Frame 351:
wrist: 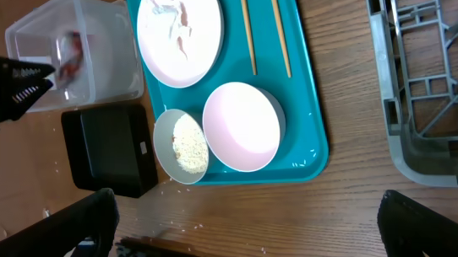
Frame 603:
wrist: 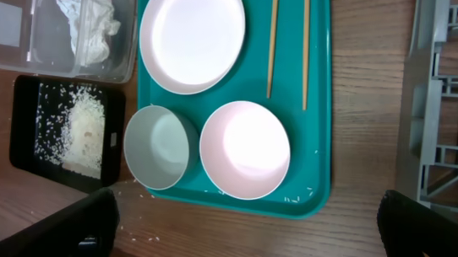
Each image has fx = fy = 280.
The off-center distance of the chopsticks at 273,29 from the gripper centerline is 1.3 inches right.
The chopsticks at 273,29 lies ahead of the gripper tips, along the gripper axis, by 11.7 inches.
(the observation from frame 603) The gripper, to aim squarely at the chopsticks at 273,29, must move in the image up.
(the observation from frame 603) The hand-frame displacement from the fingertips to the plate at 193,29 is 3.3 inches left, 0.1 inches up and 13.8 inches forward.
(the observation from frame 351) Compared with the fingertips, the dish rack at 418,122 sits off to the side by 7.0 inches right.
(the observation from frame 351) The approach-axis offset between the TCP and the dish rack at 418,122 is 7.0 inches.
